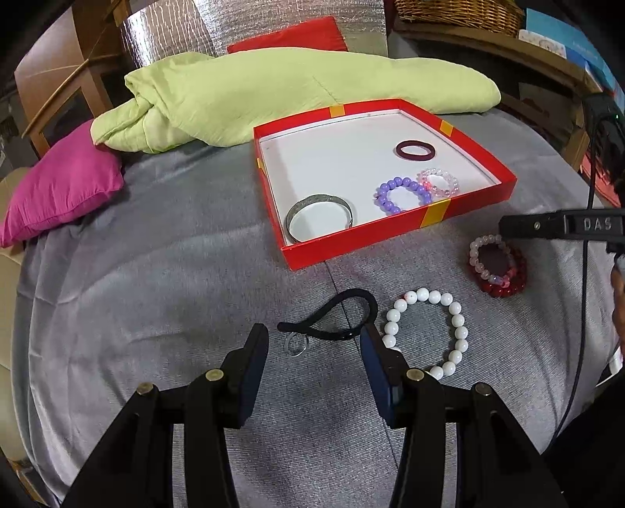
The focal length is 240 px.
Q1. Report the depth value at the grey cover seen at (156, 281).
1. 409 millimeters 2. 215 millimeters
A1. 2.

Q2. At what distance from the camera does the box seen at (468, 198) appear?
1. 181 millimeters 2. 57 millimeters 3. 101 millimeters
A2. 1.

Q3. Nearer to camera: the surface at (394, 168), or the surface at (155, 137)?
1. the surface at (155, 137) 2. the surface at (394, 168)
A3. 2.

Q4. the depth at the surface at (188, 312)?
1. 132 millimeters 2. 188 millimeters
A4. 2.

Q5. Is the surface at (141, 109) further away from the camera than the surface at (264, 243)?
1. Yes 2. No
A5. 1.

